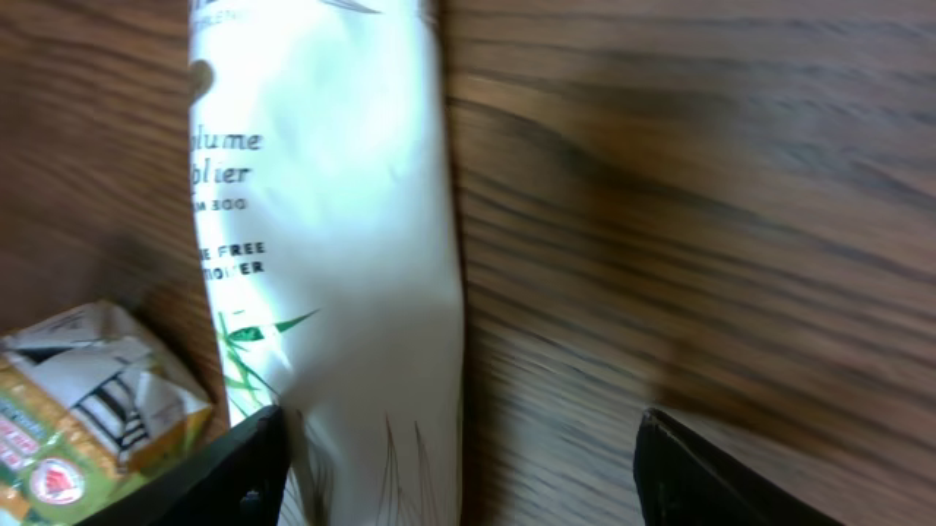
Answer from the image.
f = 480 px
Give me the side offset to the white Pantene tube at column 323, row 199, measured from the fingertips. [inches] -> left by 1.1 in
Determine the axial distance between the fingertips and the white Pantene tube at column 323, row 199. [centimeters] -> 2.2 cm
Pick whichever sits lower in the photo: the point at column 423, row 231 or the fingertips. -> the fingertips
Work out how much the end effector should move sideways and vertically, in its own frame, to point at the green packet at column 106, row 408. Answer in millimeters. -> left by 99 mm and down by 20 mm
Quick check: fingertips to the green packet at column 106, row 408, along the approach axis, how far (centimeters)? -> 2.9 cm
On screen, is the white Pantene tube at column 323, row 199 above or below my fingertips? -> above
